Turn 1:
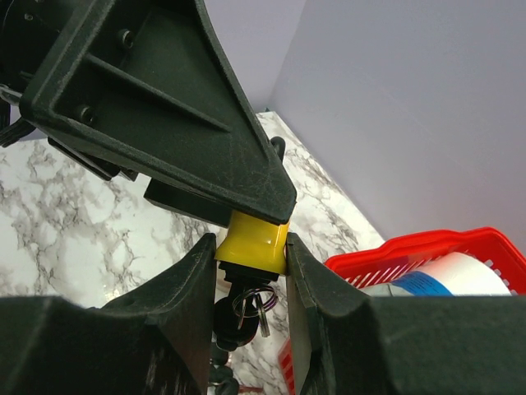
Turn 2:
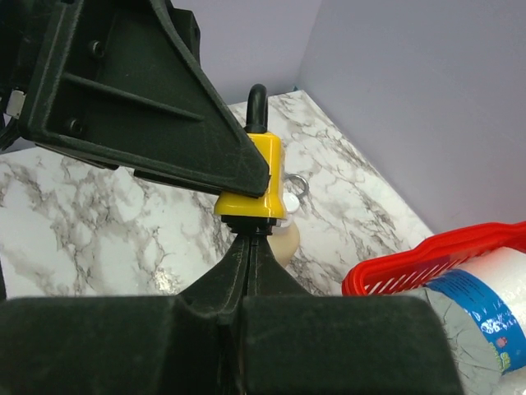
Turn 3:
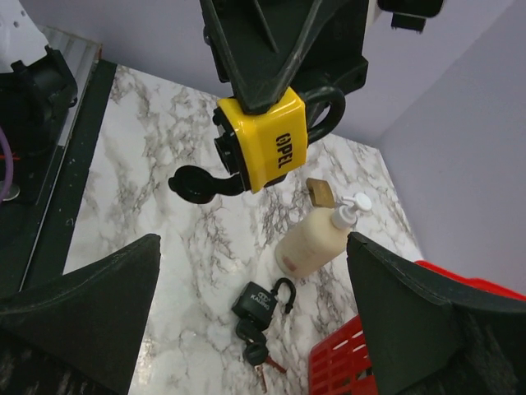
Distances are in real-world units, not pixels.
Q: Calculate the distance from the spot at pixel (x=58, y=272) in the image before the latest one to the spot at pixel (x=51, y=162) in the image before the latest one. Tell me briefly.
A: Close to 21.5 centimeters.
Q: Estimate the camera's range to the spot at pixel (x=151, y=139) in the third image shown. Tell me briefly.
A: Looks like 57.0 centimeters.
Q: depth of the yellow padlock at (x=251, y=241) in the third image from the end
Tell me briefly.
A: 12.0 centimeters, roughly.
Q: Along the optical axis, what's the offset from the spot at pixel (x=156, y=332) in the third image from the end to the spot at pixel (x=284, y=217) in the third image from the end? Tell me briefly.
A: Roughly 4.8 centimeters farther from the camera.
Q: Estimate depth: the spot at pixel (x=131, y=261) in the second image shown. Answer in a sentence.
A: It's 49.9 centimeters away.
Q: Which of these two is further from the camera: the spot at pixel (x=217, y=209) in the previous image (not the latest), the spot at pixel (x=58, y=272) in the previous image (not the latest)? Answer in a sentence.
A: That would be the spot at pixel (x=58, y=272) in the previous image (not the latest).
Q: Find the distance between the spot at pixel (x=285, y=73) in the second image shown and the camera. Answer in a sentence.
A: I'd say 83.6 centimeters.
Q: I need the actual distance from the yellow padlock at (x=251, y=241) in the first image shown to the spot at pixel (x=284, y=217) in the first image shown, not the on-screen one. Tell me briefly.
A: About 1.9 centimeters.
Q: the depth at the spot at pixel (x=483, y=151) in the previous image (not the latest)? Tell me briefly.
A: Around 53.8 centimeters.
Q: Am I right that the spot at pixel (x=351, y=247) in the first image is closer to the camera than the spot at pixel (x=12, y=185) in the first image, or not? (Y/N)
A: N
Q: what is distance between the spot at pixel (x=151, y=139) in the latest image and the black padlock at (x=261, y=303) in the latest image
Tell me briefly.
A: Around 33.9 centimeters, point to point.
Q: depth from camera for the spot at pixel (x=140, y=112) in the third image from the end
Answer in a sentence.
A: That's 10.7 centimeters.
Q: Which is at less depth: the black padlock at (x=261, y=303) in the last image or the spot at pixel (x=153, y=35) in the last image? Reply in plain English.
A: The black padlock at (x=261, y=303) in the last image, by the look of it.
